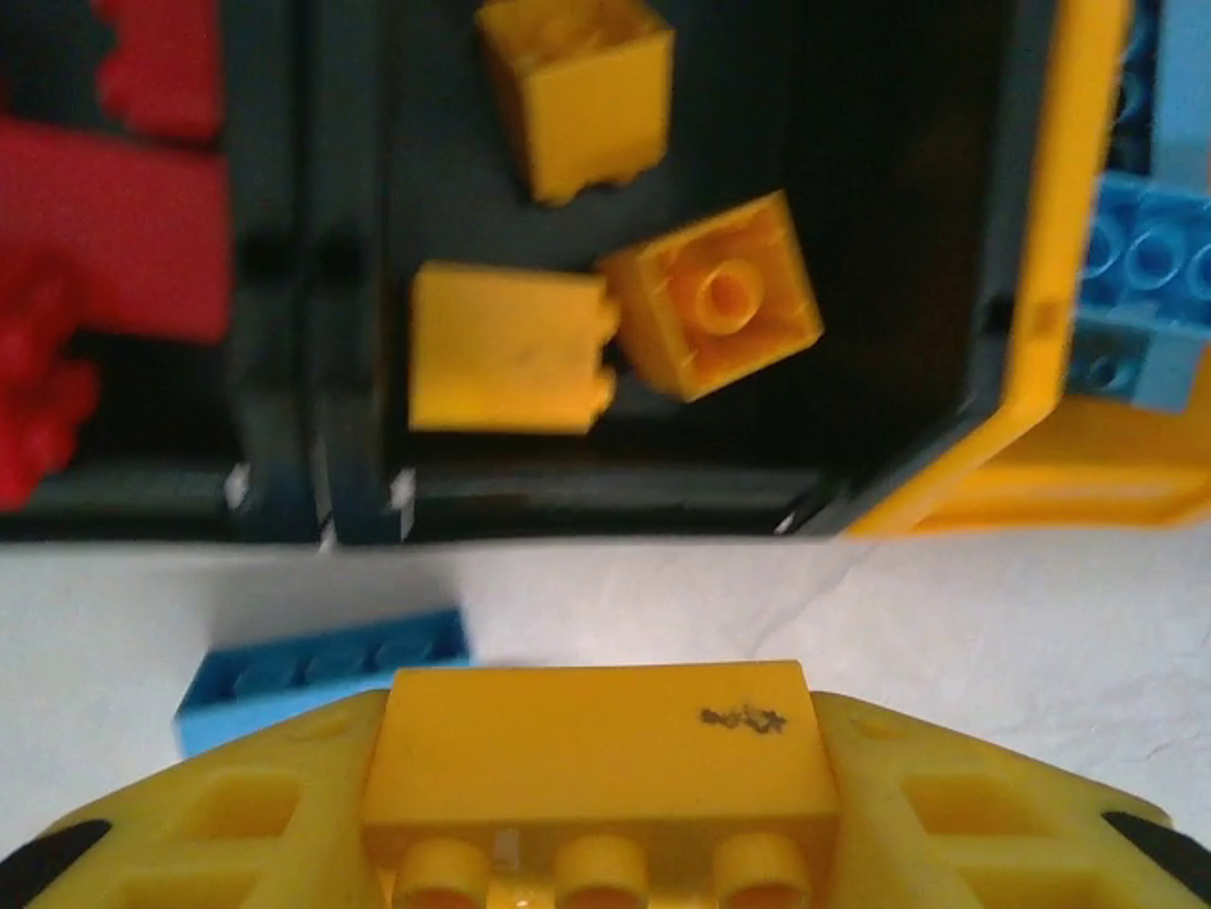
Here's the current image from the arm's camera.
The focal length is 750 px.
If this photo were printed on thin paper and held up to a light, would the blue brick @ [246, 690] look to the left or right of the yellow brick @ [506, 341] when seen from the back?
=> right
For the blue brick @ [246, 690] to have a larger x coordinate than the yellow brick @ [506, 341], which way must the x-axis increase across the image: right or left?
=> left
